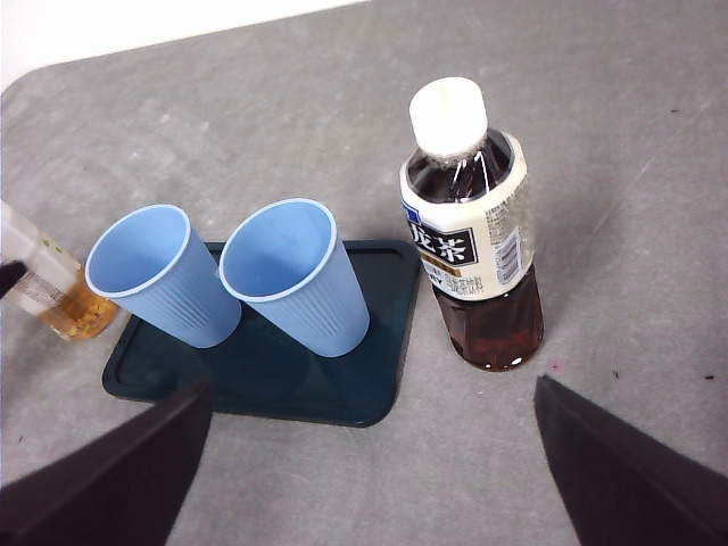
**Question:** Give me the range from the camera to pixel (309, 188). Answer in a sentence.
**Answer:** The distance from the camera to pixel (309, 188) is 520 millimeters.

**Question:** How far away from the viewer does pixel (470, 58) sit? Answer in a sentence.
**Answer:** Pixel (470, 58) has a depth from the camera of 560 millimeters.

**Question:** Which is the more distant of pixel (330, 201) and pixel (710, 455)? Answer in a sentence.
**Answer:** For pixel (330, 201) versus pixel (710, 455), the deeper object is pixel (330, 201).

